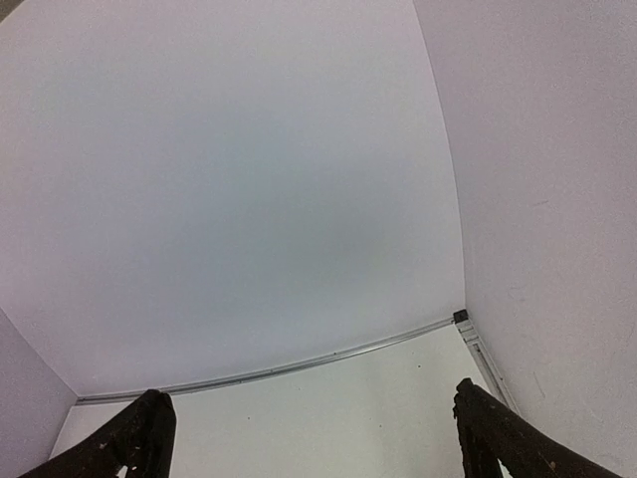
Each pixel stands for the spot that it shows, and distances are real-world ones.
The vector from the spot at (x=378, y=214) to the spot at (x=525, y=383) has a length of 14.7 in.
In this photo, of the spot at (x=565, y=143) and the spot at (x=378, y=214), the more distant one is the spot at (x=378, y=214).
In this image, the depth of the spot at (x=561, y=104) is roughly 8.7 in.
Seen from the camera, the spot at (x=511, y=340) lies at a depth of 18.4 in.
Relative to the camera, the spot at (x=525, y=383) sits at a depth of 16.9 in.
The real-world distance between the spot at (x=565, y=143) and the spot at (x=511, y=340) is approximately 13.8 in.
The depth at the spot at (x=317, y=26) is 16.6 in.
The spot at (x=482, y=88) has a depth from the camera of 13.7 in.
